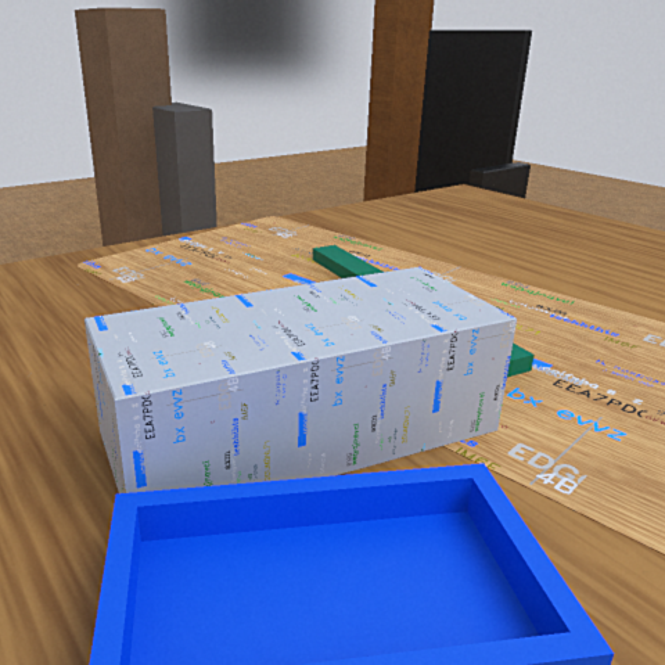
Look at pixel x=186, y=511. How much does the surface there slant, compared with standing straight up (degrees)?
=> Roughly 0 degrees
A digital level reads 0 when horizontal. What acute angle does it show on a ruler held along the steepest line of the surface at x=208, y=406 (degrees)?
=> Roughly 90 degrees
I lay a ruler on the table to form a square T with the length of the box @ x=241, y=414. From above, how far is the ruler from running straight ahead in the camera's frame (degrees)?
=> Roughly 27 degrees
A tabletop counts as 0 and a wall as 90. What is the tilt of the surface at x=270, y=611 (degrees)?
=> Roughly 0 degrees
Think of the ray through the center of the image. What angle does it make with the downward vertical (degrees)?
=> Roughly 65 degrees
